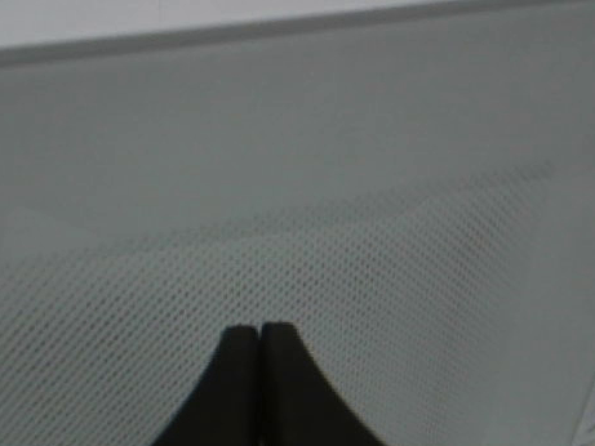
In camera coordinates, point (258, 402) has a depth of 9.9 cm.
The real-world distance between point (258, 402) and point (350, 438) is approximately 2.3 cm.
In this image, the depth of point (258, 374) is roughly 10.0 cm.
